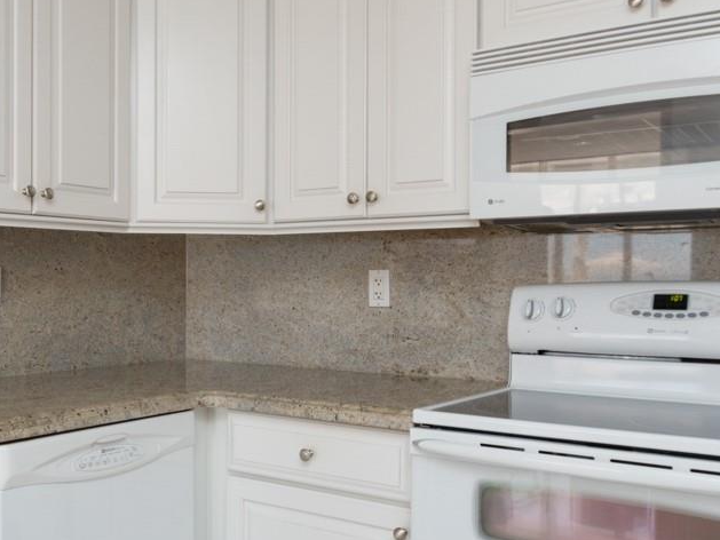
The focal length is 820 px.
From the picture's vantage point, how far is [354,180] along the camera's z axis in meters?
2.20

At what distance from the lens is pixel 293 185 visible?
2.28 metres

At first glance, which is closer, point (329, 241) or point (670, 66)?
point (670, 66)

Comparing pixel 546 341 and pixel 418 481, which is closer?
pixel 418 481

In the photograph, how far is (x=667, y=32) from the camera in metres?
1.83

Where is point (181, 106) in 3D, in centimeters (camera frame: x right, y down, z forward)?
(-51, -46, 226)

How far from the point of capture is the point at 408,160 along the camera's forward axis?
2.13m

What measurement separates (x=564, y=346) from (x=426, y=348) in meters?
0.45

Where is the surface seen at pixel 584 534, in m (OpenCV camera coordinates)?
(0.40, 0.50, 1.61)

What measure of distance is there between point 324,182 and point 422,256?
1.27ft

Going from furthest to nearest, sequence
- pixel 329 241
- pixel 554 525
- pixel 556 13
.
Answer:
pixel 329 241, pixel 556 13, pixel 554 525

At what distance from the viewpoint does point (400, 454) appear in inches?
73.4

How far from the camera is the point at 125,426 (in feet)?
6.01

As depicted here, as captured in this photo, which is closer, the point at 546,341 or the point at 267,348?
the point at 546,341

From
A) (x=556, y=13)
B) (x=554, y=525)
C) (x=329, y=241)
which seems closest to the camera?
(x=554, y=525)

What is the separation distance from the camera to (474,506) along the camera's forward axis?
171 cm

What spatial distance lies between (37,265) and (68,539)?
3.07ft

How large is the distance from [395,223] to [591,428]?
779mm

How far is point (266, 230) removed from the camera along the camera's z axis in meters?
2.32

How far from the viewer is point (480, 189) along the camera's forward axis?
1992 millimetres

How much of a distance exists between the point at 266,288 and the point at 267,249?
13cm

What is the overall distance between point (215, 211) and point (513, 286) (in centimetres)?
84

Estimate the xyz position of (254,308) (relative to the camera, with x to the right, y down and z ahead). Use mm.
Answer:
(-366, 129, 2720)
